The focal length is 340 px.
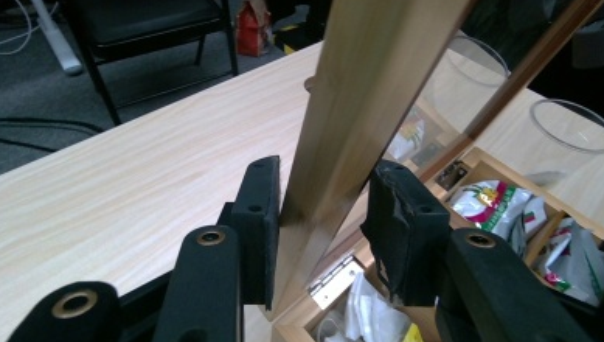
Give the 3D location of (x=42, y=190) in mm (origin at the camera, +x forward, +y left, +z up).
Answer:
(311, 243, -18)

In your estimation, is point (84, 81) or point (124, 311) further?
point (84, 81)

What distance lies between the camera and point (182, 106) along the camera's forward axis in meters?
0.405

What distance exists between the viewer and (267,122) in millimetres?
401

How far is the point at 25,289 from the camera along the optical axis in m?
0.253

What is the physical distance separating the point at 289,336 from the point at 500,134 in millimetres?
376

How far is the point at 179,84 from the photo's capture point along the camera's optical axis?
1.388m

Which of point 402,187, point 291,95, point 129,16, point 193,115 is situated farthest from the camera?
point 129,16

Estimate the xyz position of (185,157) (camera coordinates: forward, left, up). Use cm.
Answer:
(35.3, 12.3, 1.4)

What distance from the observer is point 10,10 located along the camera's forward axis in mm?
1612

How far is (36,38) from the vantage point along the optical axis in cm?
152.8

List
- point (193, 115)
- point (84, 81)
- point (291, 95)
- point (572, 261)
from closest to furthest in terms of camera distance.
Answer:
point (572, 261) → point (193, 115) → point (291, 95) → point (84, 81)

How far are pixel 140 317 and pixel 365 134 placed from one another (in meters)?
0.059

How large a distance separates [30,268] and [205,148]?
0.181 metres

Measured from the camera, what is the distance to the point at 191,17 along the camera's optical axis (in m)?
0.968

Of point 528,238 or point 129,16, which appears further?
point 129,16

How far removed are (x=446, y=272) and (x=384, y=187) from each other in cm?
2.6

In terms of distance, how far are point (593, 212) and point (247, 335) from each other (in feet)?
1.212

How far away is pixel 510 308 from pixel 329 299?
0.155m

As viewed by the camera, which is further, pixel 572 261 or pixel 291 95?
pixel 291 95

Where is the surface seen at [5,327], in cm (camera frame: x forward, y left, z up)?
(23.6, 21.0, -11.1)

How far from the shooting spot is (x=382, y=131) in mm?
77

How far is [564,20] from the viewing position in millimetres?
199
